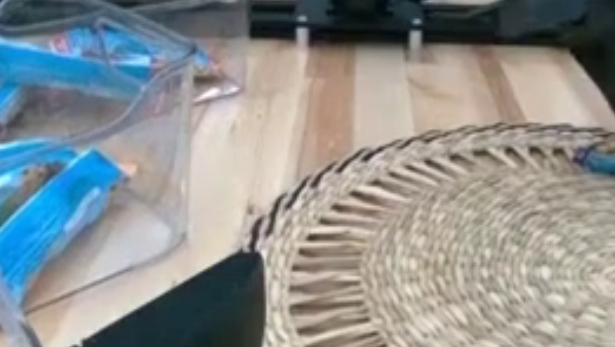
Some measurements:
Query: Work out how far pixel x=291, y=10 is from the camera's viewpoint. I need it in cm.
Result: About 76.2 cm
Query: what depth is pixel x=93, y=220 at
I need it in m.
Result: About 0.427 m
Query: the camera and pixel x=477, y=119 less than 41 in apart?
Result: Yep
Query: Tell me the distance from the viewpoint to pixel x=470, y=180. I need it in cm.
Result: About 46.5 cm
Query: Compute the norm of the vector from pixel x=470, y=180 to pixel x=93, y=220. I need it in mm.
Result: About 220 mm
